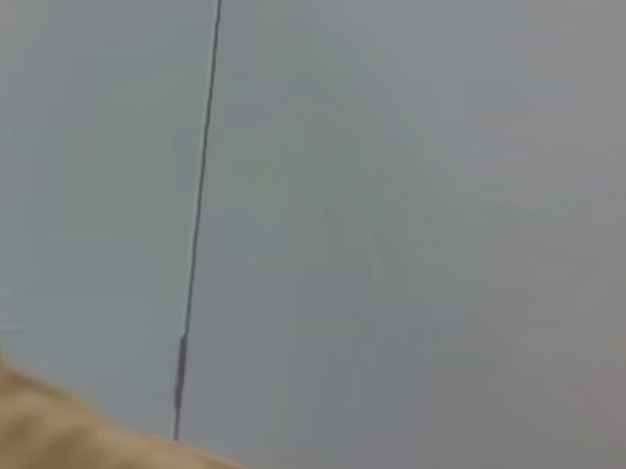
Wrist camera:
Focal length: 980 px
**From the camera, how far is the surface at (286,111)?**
60.9 cm

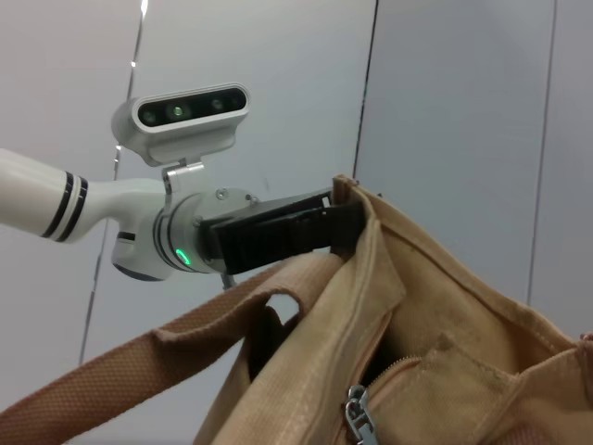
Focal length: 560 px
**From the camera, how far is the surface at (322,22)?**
101.1 cm

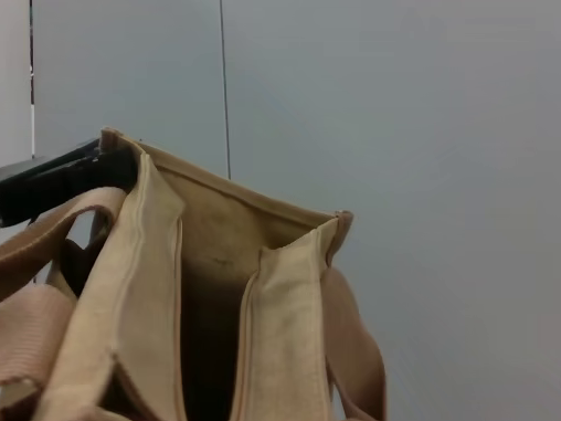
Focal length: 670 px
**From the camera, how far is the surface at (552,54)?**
61.0 cm

